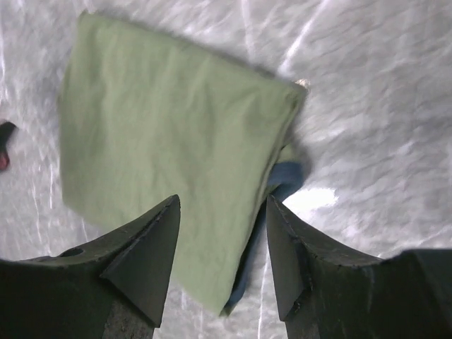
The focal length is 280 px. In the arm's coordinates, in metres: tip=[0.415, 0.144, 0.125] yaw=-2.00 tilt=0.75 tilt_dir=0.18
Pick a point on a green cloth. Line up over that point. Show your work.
Green cloth: at (164, 119)
Spot straight below the gripper: (276, 165)
Error right in the image: about -0.113 m
Error up in the image: about 0.031 m
Image right, in the arm's axes = (cos(yaw), sin(yaw)) = (cos(-2.00), sin(-2.00)) = (-0.416, -0.909)
Image up, in the arm's axes = (-sin(yaw), cos(yaw)) = (0.909, -0.416)
Move = error right * image right + error up * image up = -0.113 * (-0.416, -0.909) + 0.031 * (0.909, -0.416) = (0.075, 0.090) m
Goal = tip + move = (0.415, 0.144) + (0.075, 0.090) = (0.490, 0.234) m
Distance to move = sqrt(0.075^2 + 0.090^2) = 0.117 m
Lined up to begin with (within 0.02 m)? 0.117 >= 0.02, so no
